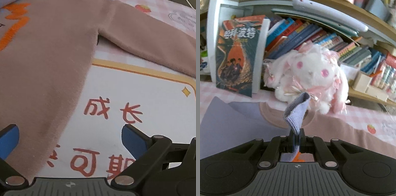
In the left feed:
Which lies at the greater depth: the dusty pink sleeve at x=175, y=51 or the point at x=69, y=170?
That would be the dusty pink sleeve at x=175, y=51.
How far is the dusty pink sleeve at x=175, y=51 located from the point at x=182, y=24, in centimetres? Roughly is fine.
Somewhere around 13 cm.
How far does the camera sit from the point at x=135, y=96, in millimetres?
It's 213 mm away.
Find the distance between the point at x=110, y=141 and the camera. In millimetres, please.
It's roughly 176 mm from the lens.
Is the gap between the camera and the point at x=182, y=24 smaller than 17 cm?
No.
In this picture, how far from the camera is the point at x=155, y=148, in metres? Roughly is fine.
The depth is 0.08 m.
